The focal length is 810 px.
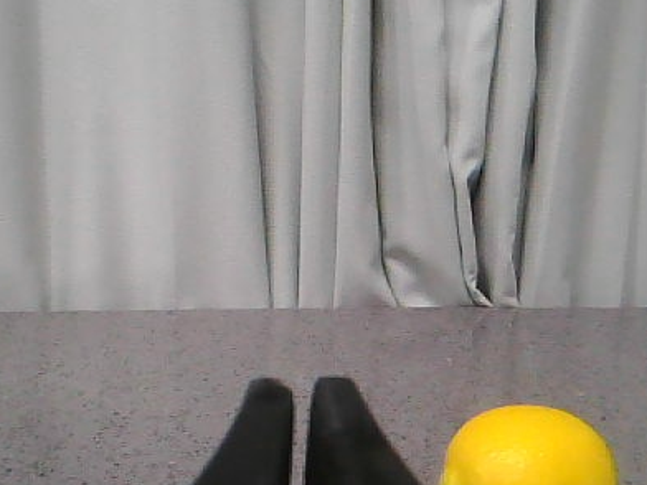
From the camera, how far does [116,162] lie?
0.71 meters

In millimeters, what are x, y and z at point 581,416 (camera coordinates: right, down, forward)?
(178, 119, 575)

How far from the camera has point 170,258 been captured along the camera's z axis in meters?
0.72

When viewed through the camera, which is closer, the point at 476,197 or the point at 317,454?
the point at 317,454

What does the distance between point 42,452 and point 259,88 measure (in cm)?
35.4

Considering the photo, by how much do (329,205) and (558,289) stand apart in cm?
23.8

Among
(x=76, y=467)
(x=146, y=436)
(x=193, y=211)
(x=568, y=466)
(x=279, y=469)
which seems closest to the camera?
(x=279, y=469)

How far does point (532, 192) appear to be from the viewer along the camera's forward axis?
2.449ft

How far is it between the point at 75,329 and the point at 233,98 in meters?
0.24

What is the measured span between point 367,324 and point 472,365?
0.11m

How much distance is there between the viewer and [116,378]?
601 mm

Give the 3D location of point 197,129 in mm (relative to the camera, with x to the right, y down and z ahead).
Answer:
(-108, -96, 687)

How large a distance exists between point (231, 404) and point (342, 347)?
13.2 cm

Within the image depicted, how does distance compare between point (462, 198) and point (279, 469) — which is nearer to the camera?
point (279, 469)

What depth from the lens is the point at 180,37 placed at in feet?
2.17

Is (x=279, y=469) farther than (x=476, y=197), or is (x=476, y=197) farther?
(x=476, y=197)

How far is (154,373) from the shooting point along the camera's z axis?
612 mm

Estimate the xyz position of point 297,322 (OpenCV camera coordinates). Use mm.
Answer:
(-23, 70, 717)

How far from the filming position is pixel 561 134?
0.72 metres

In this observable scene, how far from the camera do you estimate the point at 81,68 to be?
68.8 cm

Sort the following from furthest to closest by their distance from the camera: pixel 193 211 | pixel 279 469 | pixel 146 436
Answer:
pixel 193 211 > pixel 146 436 > pixel 279 469

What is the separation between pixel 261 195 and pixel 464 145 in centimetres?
18.4

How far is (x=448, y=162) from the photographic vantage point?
0.71 meters
